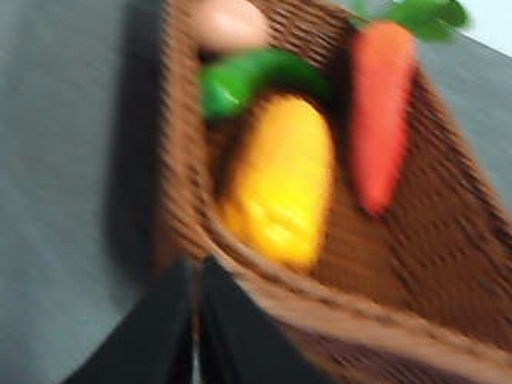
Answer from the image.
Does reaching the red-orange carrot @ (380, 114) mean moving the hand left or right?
right
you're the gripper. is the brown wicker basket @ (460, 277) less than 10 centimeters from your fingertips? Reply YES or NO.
NO
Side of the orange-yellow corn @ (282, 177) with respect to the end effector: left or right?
right
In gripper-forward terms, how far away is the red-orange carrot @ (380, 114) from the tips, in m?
0.292 meters
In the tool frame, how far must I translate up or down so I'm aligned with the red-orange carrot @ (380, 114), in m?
0.081 meters down
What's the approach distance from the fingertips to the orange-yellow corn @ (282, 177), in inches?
6.3 inches
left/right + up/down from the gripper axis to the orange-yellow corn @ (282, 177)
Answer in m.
0.035 meters right; 0.059 meters down
